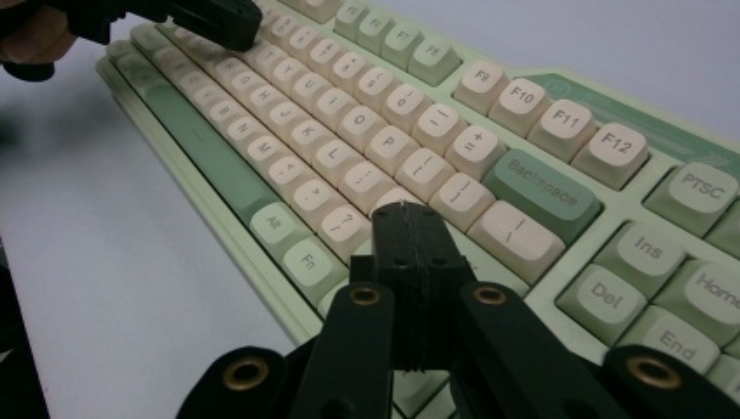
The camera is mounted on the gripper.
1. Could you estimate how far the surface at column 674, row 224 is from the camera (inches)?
4.7 in
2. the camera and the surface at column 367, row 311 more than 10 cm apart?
no
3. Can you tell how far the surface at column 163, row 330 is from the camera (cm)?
16.3 cm
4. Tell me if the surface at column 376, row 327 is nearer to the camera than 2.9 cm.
no
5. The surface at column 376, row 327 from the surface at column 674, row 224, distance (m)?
0.114 m
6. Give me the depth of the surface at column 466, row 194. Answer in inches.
5.3 in
